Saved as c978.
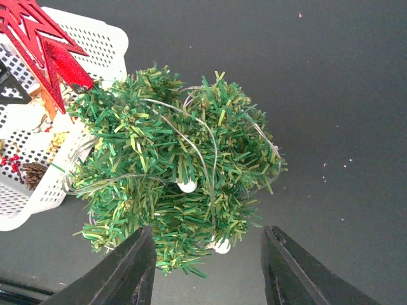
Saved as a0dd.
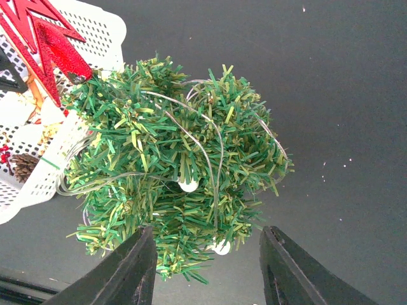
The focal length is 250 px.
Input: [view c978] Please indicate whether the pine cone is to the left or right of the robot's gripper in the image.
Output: left
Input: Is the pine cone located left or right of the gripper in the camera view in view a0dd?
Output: left
